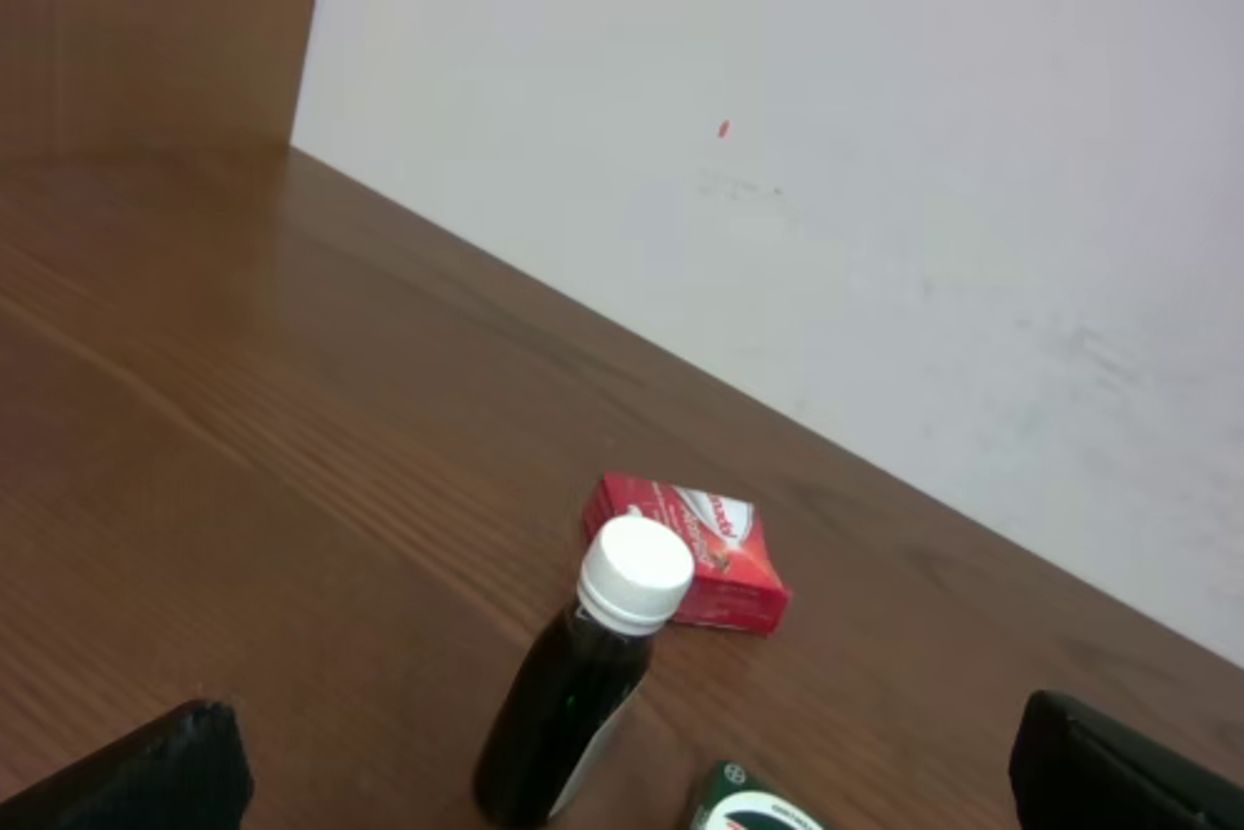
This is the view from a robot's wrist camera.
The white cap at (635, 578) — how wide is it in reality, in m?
0.029 metres.
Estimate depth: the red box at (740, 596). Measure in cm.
37.6 centimetres.
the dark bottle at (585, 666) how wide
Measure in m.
0.031 metres.
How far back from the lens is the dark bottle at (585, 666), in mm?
229 millimetres.
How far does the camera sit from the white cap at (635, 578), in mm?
217 millimetres.
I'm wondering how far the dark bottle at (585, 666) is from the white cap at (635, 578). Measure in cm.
3.2 centimetres.
